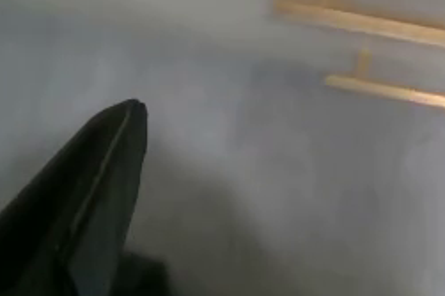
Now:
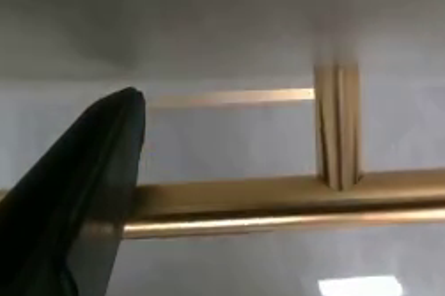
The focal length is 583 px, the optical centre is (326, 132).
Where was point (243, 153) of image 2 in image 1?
[401, 163]
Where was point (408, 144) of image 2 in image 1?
out of view
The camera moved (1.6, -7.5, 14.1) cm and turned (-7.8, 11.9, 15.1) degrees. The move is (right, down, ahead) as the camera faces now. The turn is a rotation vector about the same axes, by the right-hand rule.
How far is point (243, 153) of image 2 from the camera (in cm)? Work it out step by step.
Match in image 1: (401, 163)
Lens distortion: small
With the camera's turn undone = (401, 163) rotated by (7.8, -11.9, -15.1) degrees = (276, 80)
Disparity in y = 80 - 153 = -73 px
Pixels from centre = 80 - 132 = -52 px
Depth = (focal length * move down - pixels from centre * move ahead) / disparity = (583 * (-7.5) - (-52) * 14.1) / (-73) = (-4372.5 - (-733.2)) / (-73) = -3639.3 / (-73) = 49.9 cm
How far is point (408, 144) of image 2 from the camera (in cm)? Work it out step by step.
Match in image 1: out of view, so can't triangulate
Estimated depth ≈ 51.1 cm
